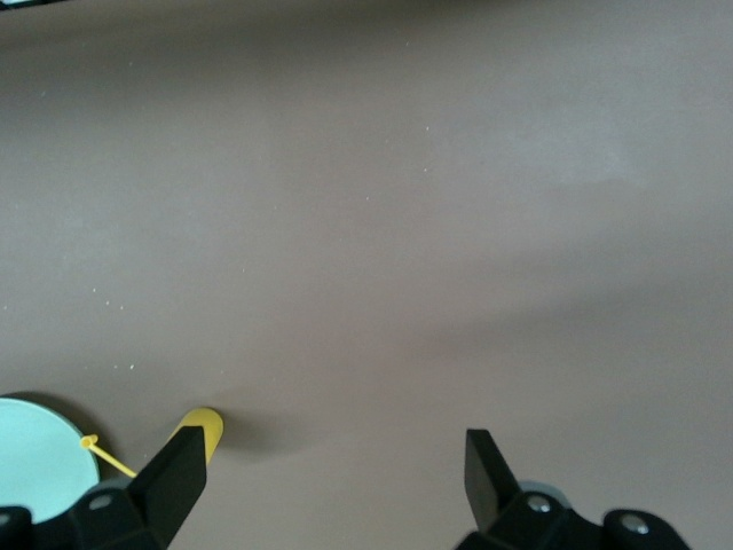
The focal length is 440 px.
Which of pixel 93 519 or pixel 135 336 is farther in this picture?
pixel 135 336

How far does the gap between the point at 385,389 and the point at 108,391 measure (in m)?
0.318

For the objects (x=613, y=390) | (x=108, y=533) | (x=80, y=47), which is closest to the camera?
(x=108, y=533)

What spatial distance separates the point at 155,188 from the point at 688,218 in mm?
621

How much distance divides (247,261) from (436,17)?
342 millimetres

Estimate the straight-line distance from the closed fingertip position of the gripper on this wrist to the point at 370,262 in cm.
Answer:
35.1

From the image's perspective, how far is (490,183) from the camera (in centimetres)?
50.7

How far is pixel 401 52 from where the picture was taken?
0.486 m

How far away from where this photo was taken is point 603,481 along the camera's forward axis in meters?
0.555

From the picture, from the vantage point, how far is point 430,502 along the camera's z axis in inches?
21.30

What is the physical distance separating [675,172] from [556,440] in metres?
0.353

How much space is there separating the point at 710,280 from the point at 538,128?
0.935 feet

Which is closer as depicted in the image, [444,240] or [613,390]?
[444,240]

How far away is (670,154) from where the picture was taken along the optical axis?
0.518 meters

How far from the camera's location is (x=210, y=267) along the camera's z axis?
1.626 feet

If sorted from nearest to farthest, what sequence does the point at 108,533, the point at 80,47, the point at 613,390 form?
the point at 108,533 → the point at 80,47 → the point at 613,390

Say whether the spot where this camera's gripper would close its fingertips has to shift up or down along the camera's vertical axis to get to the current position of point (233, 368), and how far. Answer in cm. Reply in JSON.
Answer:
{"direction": "down", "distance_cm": 4.5}

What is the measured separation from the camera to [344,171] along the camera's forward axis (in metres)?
0.495

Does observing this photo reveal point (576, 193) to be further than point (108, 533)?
Yes

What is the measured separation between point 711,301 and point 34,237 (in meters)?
0.793

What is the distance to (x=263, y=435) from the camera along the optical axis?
1.701 feet

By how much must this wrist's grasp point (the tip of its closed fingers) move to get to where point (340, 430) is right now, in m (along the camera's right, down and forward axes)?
(-0.023, 0.122, 0.359)

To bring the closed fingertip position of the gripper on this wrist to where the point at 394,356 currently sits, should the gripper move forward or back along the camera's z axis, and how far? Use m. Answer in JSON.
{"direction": "forward", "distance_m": 0.355}

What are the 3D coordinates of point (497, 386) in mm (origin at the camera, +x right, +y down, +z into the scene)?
(154, 132, 532)

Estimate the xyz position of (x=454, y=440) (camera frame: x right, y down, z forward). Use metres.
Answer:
(0.103, 0.198, 0.535)

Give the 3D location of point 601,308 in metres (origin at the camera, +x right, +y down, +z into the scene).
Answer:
(0.280, 0.039, 0.531)

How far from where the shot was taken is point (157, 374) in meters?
0.504
